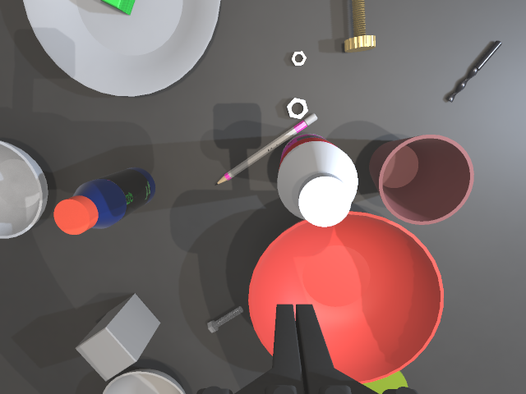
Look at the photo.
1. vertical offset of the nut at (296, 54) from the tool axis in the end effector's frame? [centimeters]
9.5 centimeters up
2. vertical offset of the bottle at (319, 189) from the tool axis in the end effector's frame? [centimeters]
1.3 centimeters up
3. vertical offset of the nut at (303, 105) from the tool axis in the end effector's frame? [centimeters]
4.6 centimeters up
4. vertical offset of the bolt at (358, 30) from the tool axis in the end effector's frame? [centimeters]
11.5 centimeters up
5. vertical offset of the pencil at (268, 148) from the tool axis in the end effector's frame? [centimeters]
0.2 centimeters up
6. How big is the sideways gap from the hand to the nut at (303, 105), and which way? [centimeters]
3.2 centimeters right
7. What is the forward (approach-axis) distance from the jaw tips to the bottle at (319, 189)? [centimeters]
Approx. 9.8 centimeters
